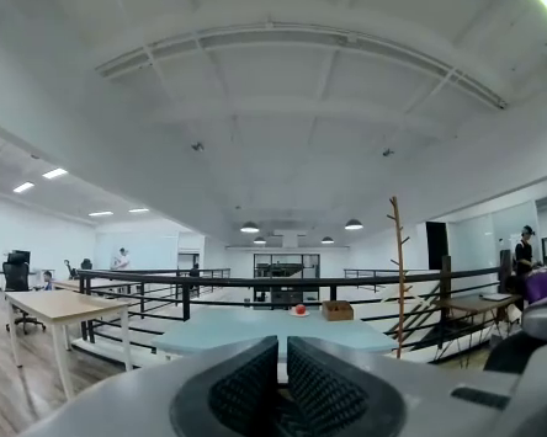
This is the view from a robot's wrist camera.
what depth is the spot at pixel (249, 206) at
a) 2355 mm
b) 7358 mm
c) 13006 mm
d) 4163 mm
b

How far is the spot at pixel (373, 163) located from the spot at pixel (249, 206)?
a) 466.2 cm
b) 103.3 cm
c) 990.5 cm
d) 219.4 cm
a

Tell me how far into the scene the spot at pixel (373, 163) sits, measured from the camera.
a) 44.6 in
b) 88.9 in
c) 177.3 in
c

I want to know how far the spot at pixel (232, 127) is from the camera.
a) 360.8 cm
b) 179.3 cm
a

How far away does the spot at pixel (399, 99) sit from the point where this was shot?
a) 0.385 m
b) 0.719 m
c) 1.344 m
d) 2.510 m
d

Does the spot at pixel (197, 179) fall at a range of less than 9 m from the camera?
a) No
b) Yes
b

